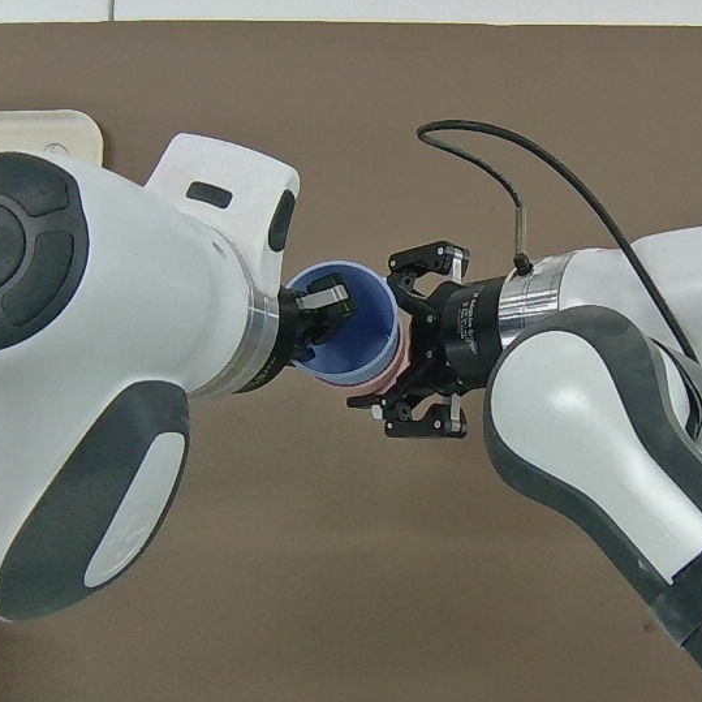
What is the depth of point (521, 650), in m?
0.837
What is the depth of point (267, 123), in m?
0.889
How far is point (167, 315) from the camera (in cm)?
33.3
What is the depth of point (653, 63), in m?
0.893
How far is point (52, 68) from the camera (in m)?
0.892
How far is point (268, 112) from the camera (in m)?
0.889
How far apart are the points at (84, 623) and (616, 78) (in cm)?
73.4
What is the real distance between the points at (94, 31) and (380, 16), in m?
0.288
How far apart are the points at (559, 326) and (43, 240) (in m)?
0.227
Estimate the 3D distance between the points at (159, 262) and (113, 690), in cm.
62.9
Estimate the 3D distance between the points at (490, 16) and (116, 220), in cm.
69.8
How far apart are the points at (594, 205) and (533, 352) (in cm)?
50.2
